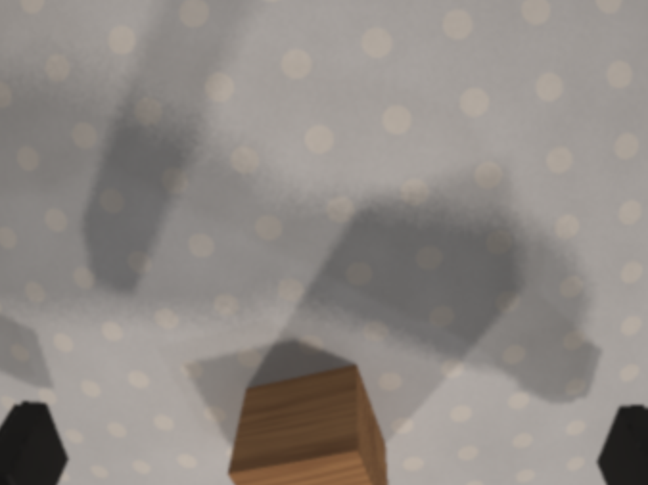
Q: From this vantage point, how far off is the block at pixel (311, 459)?
1) 5.9 cm
2) 9.4 cm
3) 3.7 cm
4) 15.0 cm
A: 2
Q: is the spot at (353, 33) further away than 20 cm from cam
1) No
2) Yes
A: 1
Q: What's the camera depth reading for the spot at (545, 25)?
1) 2.1 cm
2) 1.1 cm
3) 4.3 cm
4) 8.5 cm
A: 4
Q: For this image, determine the depth of the spot at (405, 25).
1) 8.6 cm
2) 17.2 cm
A: 1
Q: Say how far the spot at (188, 27) is from the block at pixel (311, 459).
1) 7.4 cm
2) 4.6 cm
3) 11.9 cm
A: 1
Q: Need depth of the spot at (8, 158) from the camera.
1) 17.4 cm
2) 9.8 cm
3) 30.9 cm
4) 54.9 cm
A: 2
